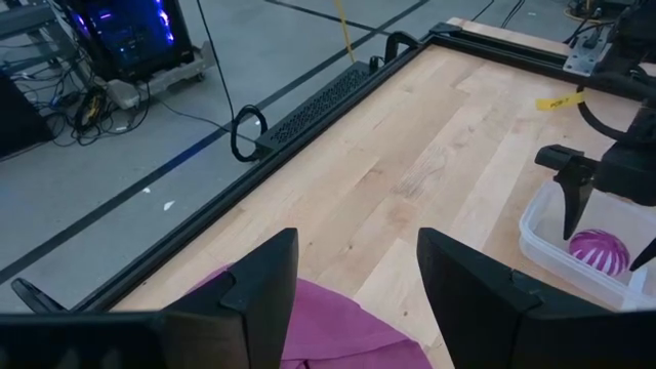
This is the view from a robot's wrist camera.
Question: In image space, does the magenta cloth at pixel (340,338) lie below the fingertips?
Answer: Yes.

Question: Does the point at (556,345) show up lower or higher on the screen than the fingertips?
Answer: Lower.

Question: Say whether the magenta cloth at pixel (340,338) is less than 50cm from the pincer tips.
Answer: Yes.

